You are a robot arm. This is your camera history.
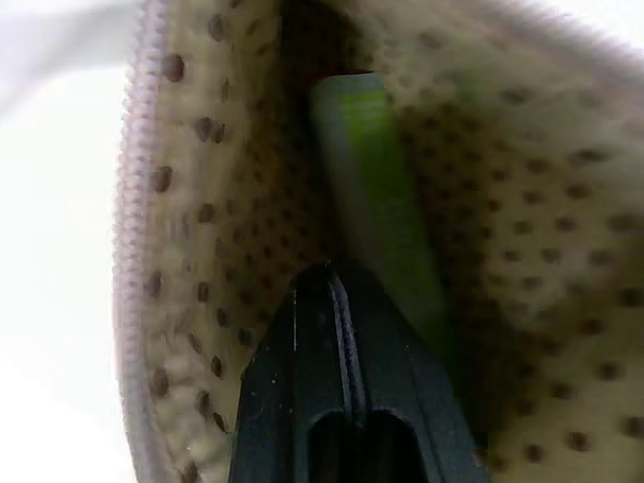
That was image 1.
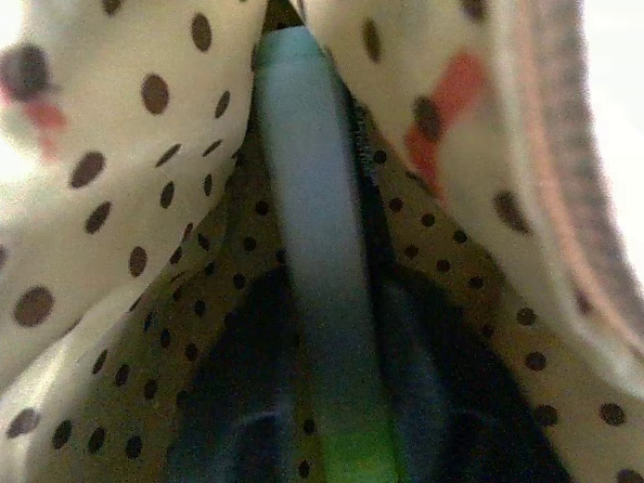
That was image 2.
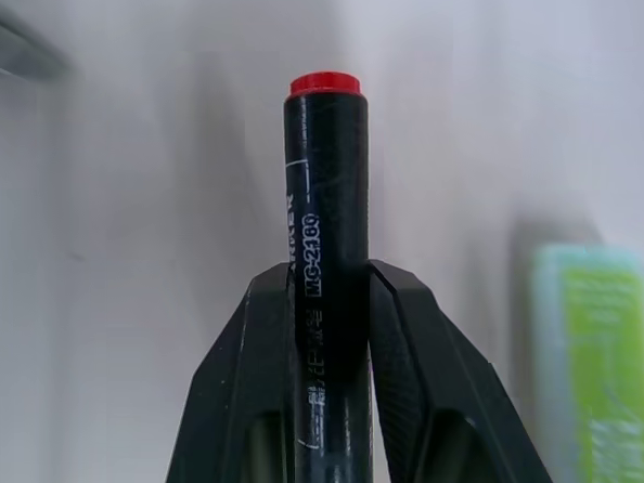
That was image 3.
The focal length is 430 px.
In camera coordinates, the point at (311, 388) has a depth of 89 millimeters.
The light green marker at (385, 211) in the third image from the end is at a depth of 121 millimeters.
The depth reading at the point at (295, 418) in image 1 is 56 millimeters.
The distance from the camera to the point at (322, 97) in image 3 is 85 millimeters.
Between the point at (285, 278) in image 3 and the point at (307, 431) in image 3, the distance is 34 millimeters.
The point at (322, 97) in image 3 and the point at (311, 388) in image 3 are 60 millimeters apart.
